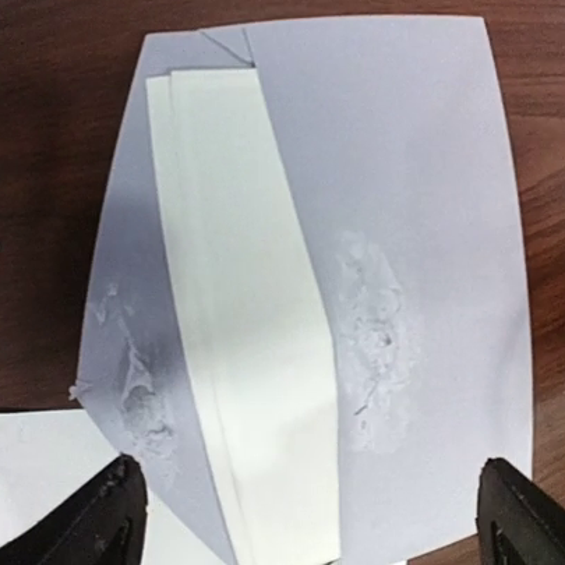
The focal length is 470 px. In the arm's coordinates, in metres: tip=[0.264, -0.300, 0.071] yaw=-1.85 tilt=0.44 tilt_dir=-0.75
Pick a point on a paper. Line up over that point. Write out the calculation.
Paper: at (255, 334)
Spot straight below the gripper: (272, 392)
Offset right in the picture ≈ -0.006 m
Offset up in the picture ≈ 0.020 m
Picture right, in the arm's axes = (cos(yaw), sin(yaw)) = (cos(-1.85), sin(-1.85)) = (-0.276, -0.961)
Picture up, in the arm's axes = (-sin(yaw), cos(yaw)) = (0.961, -0.276)
Move = offset right · picture right + offset up · picture up = -0.006 · (-0.276, -0.961) + 0.020 · (0.961, -0.276) = (0.021, 0.000) m
Target = tip + move = (0.264, -0.300) + (0.021, 0.000) = (0.285, -0.300) m
Distance to move = √(0.021² + 0.000²) = 0.021 m
Already lined up (within 0.02 m)? 0.021 ≥ 0.02, so no
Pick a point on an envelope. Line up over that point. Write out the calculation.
Envelope: at (385, 110)
Spot straight below the gripper: (272, 392)
Offset right in the picture ≈ 0.039 m
Offset up in the picture ≈ 0.096 m
Picture right, in the arm's axes = (cos(yaw), sin(yaw)) = (cos(-1.85), sin(-1.85)) = (-0.276, -0.961)
Picture up, in the arm's axes = (-sin(yaw), cos(yaw)) = (0.961, -0.276)
Move = offset right · picture right + offset up · picture up = 0.039 · (-0.276, -0.961) + 0.096 · (0.961, -0.276) = (0.081, -0.064) m
Target = tip + move = (0.264, -0.300) + (0.081, -0.064) = (0.345, -0.364) m
Distance to move = √(0.081² + (-0.064)²) = 0.103 m
Already lined up (within 0.02 m)? 0.103 ≥ 0.02, so no
